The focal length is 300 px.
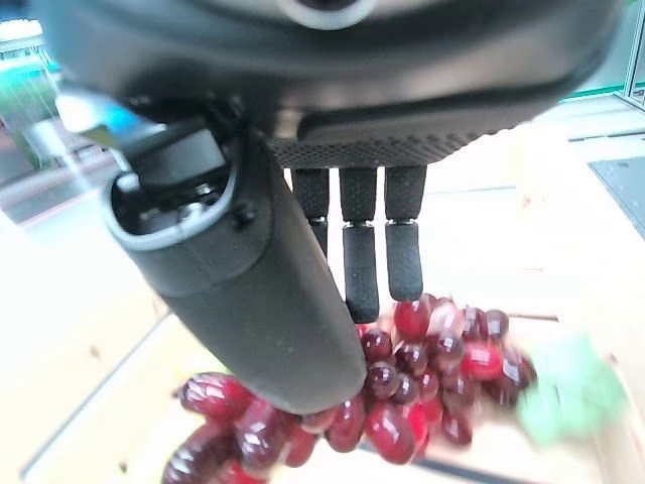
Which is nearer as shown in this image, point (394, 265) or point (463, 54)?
point (463, 54)

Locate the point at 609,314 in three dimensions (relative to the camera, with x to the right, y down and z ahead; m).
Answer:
(0.171, 0.038, 0.178)

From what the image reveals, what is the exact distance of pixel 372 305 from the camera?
12.6 centimetres

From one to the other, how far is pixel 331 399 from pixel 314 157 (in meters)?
0.069

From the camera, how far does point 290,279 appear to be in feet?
0.202

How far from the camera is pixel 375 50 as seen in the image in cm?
4.1

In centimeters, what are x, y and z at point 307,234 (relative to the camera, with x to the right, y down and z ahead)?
(-0.3, -0.3, 6.6)

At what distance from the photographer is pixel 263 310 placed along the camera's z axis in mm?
61

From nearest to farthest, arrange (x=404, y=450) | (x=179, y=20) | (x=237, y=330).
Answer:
(x=179, y=20), (x=237, y=330), (x=404, y=450)

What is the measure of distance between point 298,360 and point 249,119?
5.4cm

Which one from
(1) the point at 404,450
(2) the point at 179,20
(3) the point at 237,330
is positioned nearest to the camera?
(2) the point at 179,20

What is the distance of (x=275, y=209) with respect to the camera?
56mm

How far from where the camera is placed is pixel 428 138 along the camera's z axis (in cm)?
6.5

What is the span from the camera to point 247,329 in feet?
0.208

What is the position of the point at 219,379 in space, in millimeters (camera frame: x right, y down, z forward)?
(-47, 59, 138)

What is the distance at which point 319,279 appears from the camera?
70 mm

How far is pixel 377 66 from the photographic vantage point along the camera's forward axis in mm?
43

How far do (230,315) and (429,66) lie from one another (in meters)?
0.054

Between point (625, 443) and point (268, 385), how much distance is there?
0.195m

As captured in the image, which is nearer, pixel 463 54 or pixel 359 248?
pixel 463 54

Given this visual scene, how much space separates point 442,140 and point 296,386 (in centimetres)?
7.0

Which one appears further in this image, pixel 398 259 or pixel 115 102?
pixel 398 259

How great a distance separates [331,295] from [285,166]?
4.1 cm
